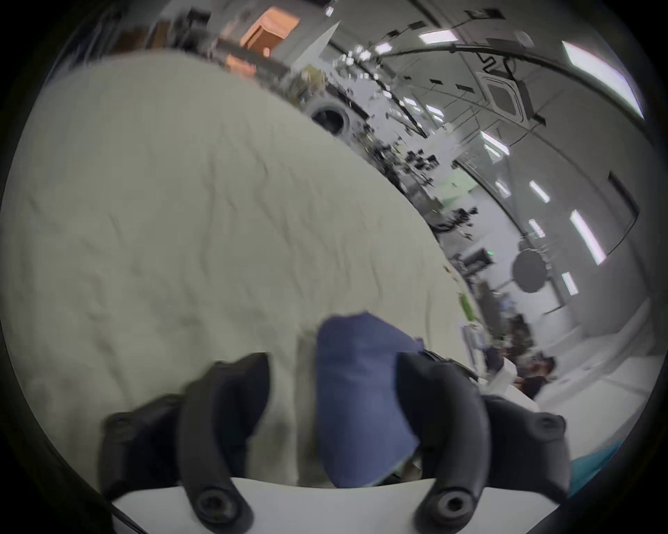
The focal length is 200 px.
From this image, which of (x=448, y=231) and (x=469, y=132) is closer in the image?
(x=448, y=231)

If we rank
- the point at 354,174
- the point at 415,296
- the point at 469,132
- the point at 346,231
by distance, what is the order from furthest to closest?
the point at 469,132 > the point at 354,174 > the point at 415,296 > the point at 346,231

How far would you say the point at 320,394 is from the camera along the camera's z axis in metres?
0.15

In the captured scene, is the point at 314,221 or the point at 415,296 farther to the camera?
the point at 415,296

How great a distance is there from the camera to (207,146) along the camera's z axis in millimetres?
193

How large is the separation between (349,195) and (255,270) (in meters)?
0.34

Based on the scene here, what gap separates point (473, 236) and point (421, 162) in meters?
2.33

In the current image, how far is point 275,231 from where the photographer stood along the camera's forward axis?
0.21 meters

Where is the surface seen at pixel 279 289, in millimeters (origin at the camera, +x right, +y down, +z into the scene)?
(-52, 20, 179)

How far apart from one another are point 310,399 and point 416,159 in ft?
19.75

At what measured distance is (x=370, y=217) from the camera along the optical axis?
462 millimetres

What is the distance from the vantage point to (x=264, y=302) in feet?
0.53

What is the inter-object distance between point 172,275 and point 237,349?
0.07 m

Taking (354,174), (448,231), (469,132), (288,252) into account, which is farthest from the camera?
(469,132)

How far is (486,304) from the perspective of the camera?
282.4 centimetres

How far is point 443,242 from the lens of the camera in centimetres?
471.7

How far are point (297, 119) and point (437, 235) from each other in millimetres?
4387

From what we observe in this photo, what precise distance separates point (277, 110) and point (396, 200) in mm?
638

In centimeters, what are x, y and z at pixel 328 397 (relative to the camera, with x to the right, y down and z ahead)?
(-0.5, 11.2, 14.6)

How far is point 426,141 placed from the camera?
226.98 inches

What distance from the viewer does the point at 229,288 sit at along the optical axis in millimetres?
143

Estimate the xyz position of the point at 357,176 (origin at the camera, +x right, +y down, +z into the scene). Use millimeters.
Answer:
(77, -303, 605)

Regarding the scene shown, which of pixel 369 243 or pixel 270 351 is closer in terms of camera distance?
pixel 270 351
